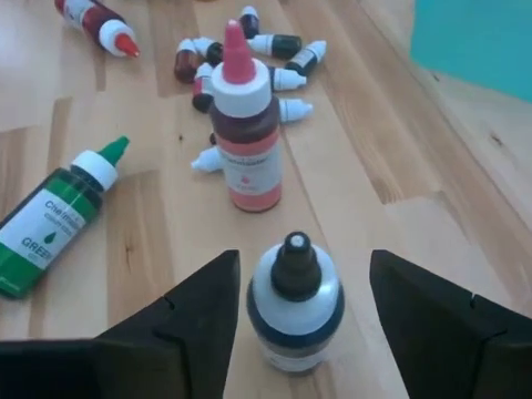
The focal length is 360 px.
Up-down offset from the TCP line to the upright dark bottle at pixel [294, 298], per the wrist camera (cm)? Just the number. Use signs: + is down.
+1.5
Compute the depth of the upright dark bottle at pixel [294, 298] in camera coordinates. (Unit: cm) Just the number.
11.8
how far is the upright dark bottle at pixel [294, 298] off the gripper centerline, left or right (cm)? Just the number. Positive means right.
-0.3
